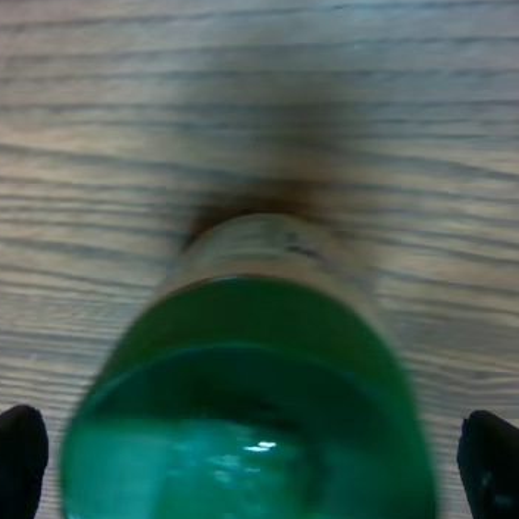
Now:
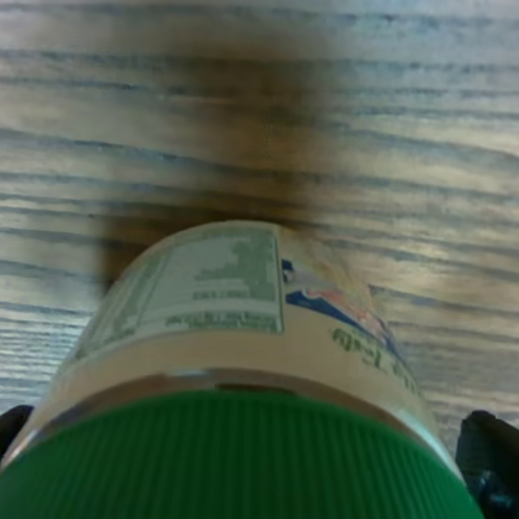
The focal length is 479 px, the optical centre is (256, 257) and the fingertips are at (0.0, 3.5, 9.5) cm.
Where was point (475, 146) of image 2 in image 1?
[434, 159]
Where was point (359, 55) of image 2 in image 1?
[349, 98]
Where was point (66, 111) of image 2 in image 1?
[147, 142]
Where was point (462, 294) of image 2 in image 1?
[435, 272]
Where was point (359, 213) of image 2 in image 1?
[354, 210]
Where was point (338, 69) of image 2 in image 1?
[336, 108]
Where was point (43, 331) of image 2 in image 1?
[123, 302]
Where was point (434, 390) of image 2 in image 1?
[419, 351]
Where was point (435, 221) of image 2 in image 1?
[411, 215]
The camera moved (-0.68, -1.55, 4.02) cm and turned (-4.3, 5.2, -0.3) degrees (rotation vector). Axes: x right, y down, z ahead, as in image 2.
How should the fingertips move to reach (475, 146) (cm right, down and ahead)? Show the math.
Match in image 1: (434, 159)
Lens distortion: small
With the camera's turn undone = (434, 159) rotated by (4.3, -5.2, 0.3) degrees = (389, 125)
Parallax in x = 389 - 475 = -86 px
Pixels from centre = 389 - 256 = 133 px
Depth = (focal length * move right - pixels from centre * move ahead) / parallax = (479 * (-0.68) - 133 * 4.02) / (-86) = (-325.72 - 534.66) / (-86) = -860.38 / (-86) = 10.0 cm
Right of the camera = (x - centre x) * depth / focal length = (475 - 256) * 10.0 / 479 = 4.6 cm
Down from the camera = (y - centre y) * depth / focal length = (146 - 257) * 10.0 / 479 = -2.3 cm
Offset = (right, down, depth) - fingertips = (4.6, -2.3, 10.0) - (0.0, 3.5, 9.5) = (4.6, -5.8, 0.5) cm
Between the fingers? no
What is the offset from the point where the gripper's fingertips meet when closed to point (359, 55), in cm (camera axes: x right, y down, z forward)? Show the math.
Match in image 1: (349, 98)
Lens distortion: small
With the camera's turn undone = (349, 98) rotated by (4.3, -5.2, 0.3) degrees = (307, 60)
Parallax in x = 307 - 359 = -52 px
Pixels from centre = 307 - 256 = 51 px
Depth = (focal length * move right - pixels from centre * move ahead) / parallax = (479 * (-0.68) - 51 * 4.02) / (-52) = (-325.72 - 205.02) / (-52) = -530.74 / (-52) = 10.2 cm
Right of the camera = (x - centre x) * depth / focal length = (359 - 256) * 10.2 / 479 = 2.2 cm
Down from the camera = (y - centre y) * depth / focal length = (55 - 257) * 10.2 / 479 = -4.3 cm
Offset = (right, down, depth) - fingertips = (2.2, -4.3, 10.2) - (0.0, 3.5, 9.5) = (2.2, -7.8, 0.7) cm
Between the fingers? no
